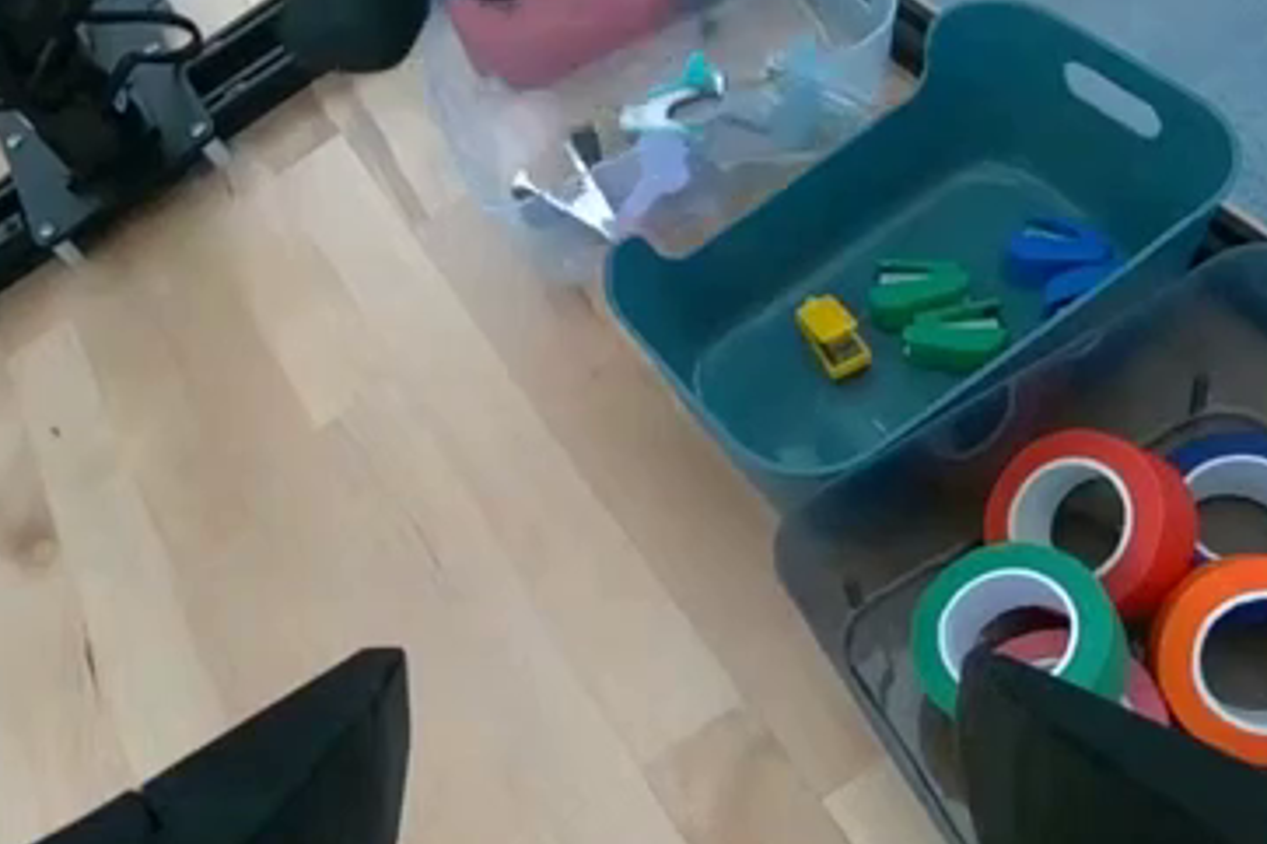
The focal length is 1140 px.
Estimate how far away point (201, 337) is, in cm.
61.8
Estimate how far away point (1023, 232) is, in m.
0.47
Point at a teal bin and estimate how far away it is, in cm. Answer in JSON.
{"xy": [1048, 127], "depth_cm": 46.2}
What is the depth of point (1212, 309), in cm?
40.9
